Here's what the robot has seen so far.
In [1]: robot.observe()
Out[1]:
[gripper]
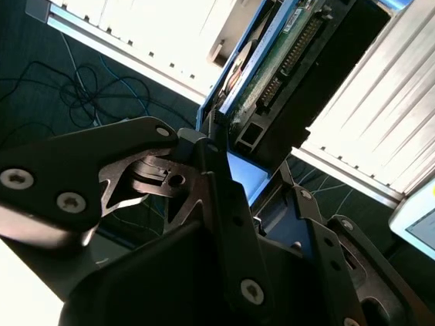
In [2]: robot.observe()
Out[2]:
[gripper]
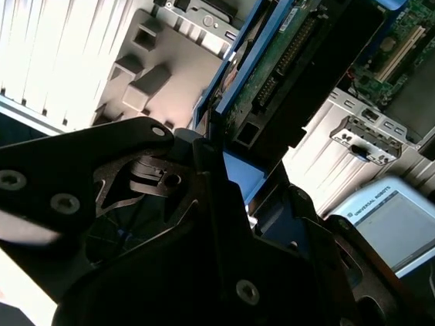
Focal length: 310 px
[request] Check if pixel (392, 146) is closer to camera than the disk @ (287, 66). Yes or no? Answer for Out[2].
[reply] no
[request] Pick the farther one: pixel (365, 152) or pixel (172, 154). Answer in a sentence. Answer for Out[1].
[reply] Pixel (365, 152) is the farther one.
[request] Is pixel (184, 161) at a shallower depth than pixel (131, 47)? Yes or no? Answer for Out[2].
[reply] yes
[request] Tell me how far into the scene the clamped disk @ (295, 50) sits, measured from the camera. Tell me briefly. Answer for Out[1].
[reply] About 4.9 inches from the camera.
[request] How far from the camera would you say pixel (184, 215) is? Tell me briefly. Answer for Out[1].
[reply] 4.3 inches or so.
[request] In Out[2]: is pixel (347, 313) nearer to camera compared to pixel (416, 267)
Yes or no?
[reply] yes
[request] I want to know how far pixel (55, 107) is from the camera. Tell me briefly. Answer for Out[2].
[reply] Estimated at 21.9 inches.
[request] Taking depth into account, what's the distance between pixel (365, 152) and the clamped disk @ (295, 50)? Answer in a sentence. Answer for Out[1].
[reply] I'd say 20.5 inches.
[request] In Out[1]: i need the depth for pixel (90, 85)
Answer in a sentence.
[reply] I'd estimate 56.7 inches.
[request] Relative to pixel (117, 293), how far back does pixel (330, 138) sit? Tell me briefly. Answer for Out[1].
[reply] Roughly 20.2 inches.
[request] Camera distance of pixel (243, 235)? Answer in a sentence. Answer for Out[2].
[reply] It's roughly 3.3 inches from the lens.
